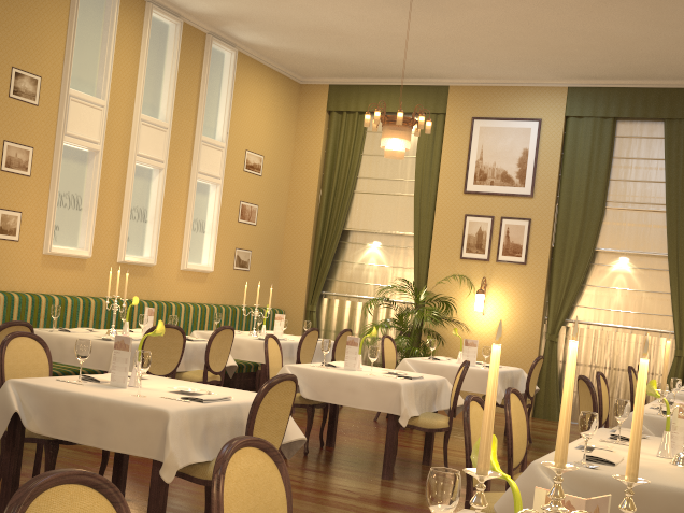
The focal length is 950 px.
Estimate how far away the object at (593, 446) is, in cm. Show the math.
Edge pixels: (574, 448), (612, 448)
True size ≈ 18.7 cm
Size in pixels = 612 - 574 = 38 px
Distance = focal length * true size / size in pixels = 950 * 18.7 / 38 = 467.5 cm
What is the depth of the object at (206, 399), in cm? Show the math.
Edge pixels: (180, 399), (231, 400)
True size ≈ 26.1 cm
Size in pixels = sqrt((231 - 180)^2 + (400 - 399)^2) = 51 px
Distance = focal length * true size / size in pixels = 950 * 26.1 / 51 = 486.2 cm
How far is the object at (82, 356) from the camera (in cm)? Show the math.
Edge pixels: (84, 337), (79, 381)
True size ≈ 23.7 cm
Size in pixels = sqrt((84 - 79)^2 + (381 - 337)^2) = 44 px
Distance = focal length * true size / size in pixels = 950 * 23.7 / 44 = 511.7 cm
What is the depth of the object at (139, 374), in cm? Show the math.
Edge pixels: (145, 350), (135, 395)
True size ≈ 23.2 cm
Size in pixels = sqrt((145 - 135)^2 + (395 - 350)^2) = 46 px
Distance = focal length * true size / size in pixels = 950 * 23.2 / 46 = 479.1 cm
